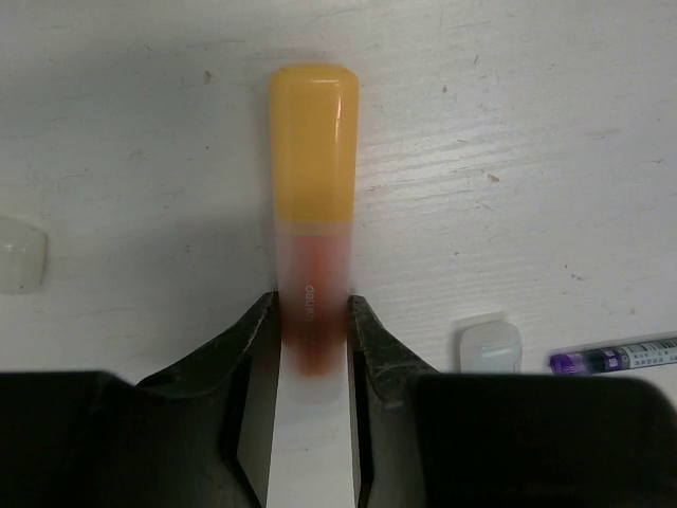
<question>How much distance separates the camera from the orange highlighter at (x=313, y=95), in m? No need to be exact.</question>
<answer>That's 0.11 m.</answer>
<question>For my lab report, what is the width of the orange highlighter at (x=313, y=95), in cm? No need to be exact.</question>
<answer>Probably around 2 cm.</answer>
